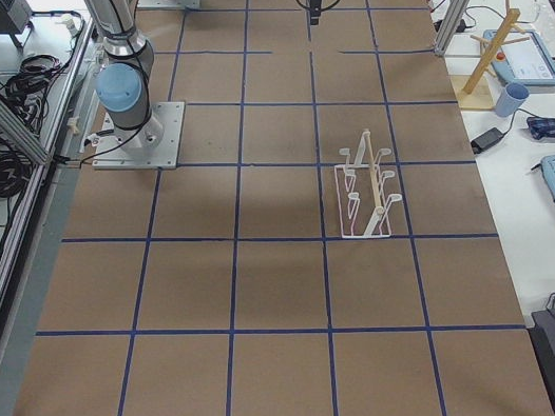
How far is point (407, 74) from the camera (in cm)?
135.8
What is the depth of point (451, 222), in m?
1.082
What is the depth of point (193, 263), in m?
1.028
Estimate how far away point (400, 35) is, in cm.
146.3
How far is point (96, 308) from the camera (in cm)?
97.6
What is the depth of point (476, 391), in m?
0.875
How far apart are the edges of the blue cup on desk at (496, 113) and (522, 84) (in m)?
0.122
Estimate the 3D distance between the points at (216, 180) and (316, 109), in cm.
41.5
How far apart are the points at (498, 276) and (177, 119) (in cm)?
103.4
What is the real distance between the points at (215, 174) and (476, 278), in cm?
77.0
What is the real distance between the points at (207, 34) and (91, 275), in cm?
95.3
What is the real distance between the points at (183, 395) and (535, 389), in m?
0.799
